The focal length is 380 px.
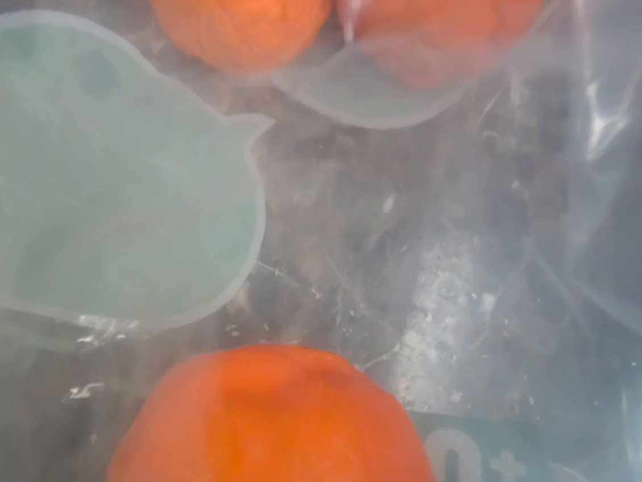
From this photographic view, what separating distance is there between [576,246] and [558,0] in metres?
0.110

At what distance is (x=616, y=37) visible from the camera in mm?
211

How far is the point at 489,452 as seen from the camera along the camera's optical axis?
172 millimetres

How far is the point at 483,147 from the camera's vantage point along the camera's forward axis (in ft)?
0.628

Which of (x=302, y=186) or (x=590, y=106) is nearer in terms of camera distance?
(x=302, y=186)

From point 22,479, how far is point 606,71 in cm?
31.1

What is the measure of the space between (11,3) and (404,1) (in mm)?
173

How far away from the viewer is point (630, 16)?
21.4 centimetres

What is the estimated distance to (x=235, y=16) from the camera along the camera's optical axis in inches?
4.87

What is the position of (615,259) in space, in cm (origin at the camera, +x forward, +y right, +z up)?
(19.5, 12.9, -0.9)

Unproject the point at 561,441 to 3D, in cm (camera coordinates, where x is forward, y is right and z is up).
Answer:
(17.9, 10.1, -8.2)

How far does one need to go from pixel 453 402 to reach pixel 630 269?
9.9cm

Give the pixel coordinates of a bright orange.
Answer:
(267, 473)

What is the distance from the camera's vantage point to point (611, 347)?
189 mm

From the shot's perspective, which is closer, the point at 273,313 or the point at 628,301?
the point at 273,313

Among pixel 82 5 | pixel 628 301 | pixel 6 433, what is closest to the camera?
pixel 6 433

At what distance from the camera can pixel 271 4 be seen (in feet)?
0.412

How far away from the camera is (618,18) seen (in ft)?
0.699
